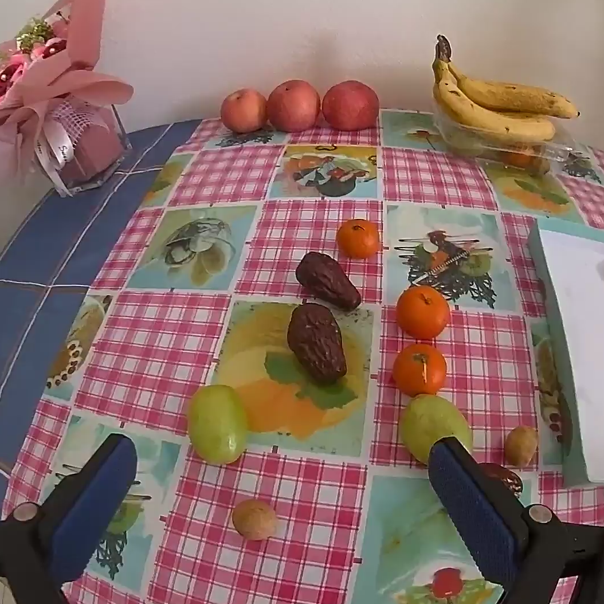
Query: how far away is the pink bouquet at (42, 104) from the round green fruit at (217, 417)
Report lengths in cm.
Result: 39.8 cm.
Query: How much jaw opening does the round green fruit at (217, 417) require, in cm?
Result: 3.8 cm.
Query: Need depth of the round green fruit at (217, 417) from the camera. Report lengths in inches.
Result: 8.1 in.
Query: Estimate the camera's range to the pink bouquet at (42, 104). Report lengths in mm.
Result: 272 mm.
